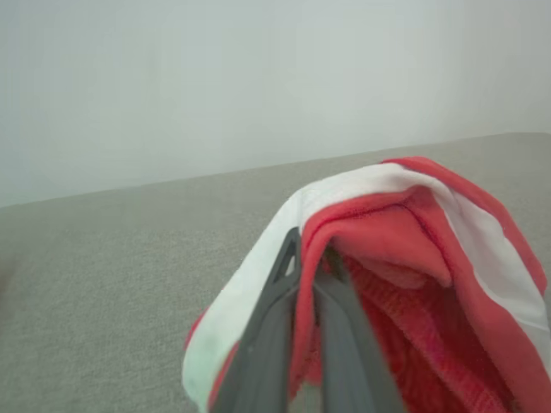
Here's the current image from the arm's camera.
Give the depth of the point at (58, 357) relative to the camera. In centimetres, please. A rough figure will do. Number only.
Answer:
19
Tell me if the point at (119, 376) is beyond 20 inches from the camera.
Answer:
No
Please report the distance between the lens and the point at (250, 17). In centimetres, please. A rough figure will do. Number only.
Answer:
51
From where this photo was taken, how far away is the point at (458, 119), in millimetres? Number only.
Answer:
682
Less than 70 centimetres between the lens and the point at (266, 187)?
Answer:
Yes
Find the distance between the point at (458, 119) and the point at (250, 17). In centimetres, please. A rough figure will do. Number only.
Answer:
50
